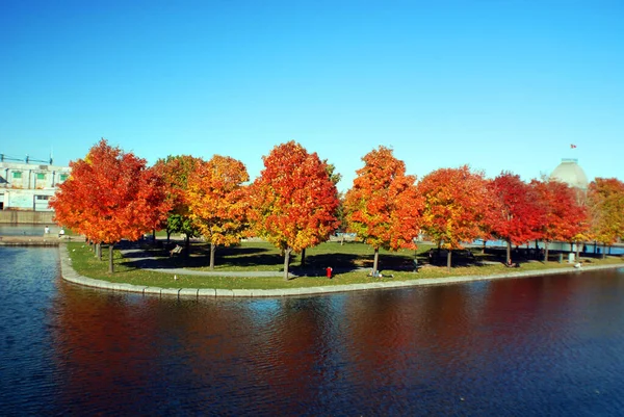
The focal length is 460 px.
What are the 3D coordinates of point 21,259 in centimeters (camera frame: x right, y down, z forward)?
(-2901, 509, 4619)

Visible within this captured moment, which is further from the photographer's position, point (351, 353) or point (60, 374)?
point (351, 353)

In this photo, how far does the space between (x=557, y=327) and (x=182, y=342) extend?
73.9ft

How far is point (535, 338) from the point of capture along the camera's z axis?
25969 mm

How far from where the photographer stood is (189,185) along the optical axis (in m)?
41.3

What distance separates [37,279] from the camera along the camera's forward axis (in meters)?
35.3

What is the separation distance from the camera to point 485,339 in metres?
25.1

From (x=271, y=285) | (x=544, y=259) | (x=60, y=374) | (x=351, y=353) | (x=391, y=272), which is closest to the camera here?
(x=60, y=374)

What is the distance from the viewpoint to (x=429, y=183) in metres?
48.5

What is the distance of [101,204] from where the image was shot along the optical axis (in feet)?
118

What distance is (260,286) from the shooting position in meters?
34.3

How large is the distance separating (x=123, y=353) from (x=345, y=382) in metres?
9.48

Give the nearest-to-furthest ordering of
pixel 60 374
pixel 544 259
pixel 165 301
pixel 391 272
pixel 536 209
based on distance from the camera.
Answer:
pixel 60 374 < pixel 165 301 < pixel 391 272 < pixel 536 209 < pixel 544 259

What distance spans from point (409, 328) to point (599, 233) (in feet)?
182

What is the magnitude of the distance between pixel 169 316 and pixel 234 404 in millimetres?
11591

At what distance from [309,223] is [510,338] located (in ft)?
54.1

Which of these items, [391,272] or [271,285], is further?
[391,272]

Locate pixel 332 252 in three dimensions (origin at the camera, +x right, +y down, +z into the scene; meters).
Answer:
(2.85, 6.14, 65.06)

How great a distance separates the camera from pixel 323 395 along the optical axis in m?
16.6

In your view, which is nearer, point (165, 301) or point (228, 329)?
point (228, 329)

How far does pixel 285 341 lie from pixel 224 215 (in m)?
19.5

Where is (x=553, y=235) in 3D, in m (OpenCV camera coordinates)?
(32.45, 3.63, 62.09)

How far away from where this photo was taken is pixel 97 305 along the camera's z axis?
27.6m
